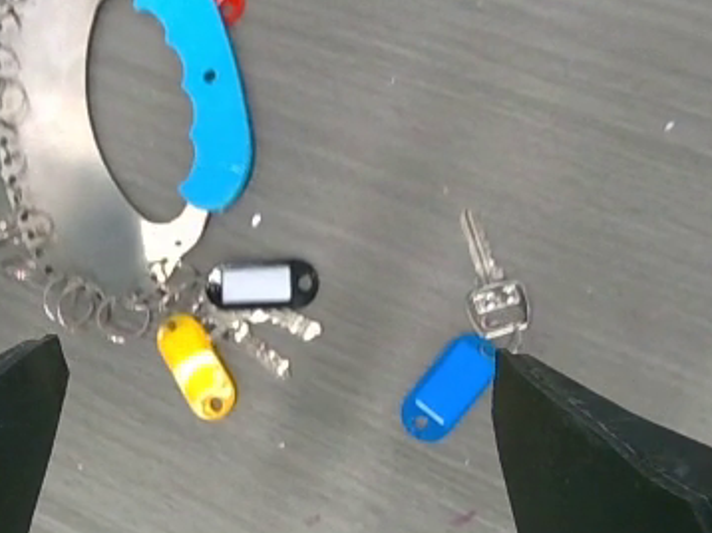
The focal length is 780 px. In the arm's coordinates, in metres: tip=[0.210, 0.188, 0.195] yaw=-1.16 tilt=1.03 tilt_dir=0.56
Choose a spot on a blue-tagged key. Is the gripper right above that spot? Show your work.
Blue-tagged key: pixel (436, 404)
Where the gripper would land: (383, 379)
Offset right in the picture ~ 0.022 m
Offset up in the picture ~ -0.011 m
Picture right, in the arm's axes = (cos(yaw), sin(yaw)) = (cos(-1.16), sin(-1.16)) = (0.399, -0.917)
Picture up, in the arm's axes = (-sin(yaw), cos(yaw)) = (0.917, 0.399)
Move = offset right * picture right + offset up * picture up = 0.022 * (0.399, -0.917) + (-0.011) * (0.917, 0.399) = (-0.001, -0.025) m
New position = tip + move = (0.210, 0.188) + (-0.001, -0.025) = (0.209, 0.163) m
Length of the move = sqrt((-0.001)**2 + (-0.025)**2) = 0.025 m
Lined up (within 0.02 m)? 0.025 >= 0.02, so no
